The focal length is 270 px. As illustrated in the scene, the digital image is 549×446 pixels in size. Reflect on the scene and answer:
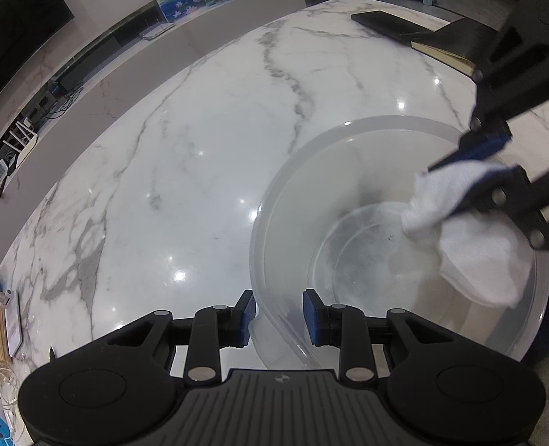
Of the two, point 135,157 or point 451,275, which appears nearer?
point 451,275

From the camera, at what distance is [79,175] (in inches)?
14.15

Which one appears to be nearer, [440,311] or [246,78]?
[440,311]

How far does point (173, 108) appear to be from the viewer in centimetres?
35.7

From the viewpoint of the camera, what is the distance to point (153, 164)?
0.304 m

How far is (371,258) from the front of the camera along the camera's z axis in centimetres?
18.5

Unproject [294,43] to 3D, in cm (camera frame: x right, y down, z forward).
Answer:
(3.1, -29.7, 37.1)

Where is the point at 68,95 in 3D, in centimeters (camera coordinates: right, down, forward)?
(-116.6, -73.1, 105.8)

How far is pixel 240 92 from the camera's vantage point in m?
0.328

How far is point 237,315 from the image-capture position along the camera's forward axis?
102 mm

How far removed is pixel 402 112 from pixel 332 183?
14.3 centimetres

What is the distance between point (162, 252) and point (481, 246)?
248 mm

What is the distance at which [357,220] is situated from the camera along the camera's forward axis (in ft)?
0.656

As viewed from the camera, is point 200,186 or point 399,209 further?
point 200,186

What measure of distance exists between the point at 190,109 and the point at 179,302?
0.862ft

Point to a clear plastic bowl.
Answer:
(311, 172)

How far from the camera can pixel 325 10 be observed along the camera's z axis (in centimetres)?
43.7

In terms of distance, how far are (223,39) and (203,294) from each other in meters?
1.446
